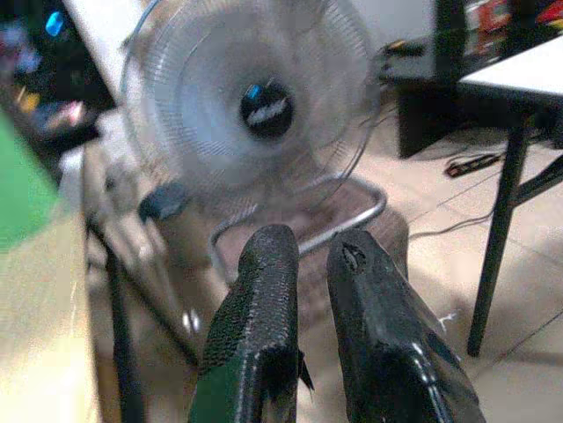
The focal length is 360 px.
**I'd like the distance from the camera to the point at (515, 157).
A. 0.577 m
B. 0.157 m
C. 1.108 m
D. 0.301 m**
A. 0.577 m

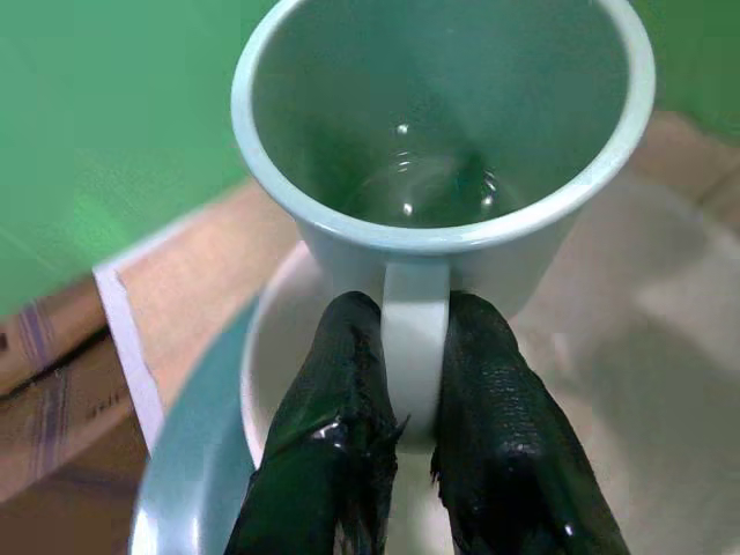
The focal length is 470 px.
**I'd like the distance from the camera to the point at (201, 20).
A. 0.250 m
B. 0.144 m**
A. 0.250 m

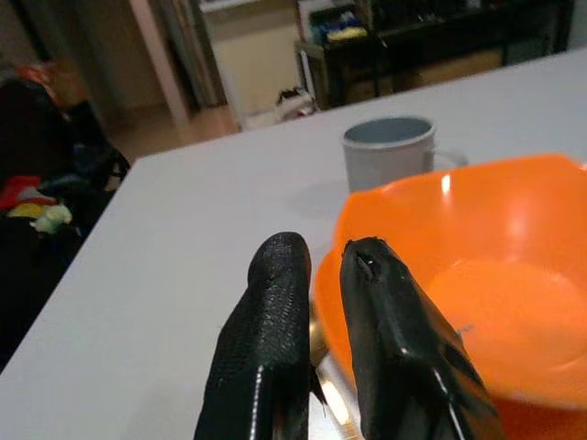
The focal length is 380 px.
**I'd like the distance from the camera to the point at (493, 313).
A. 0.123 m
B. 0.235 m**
B. 0.235 m

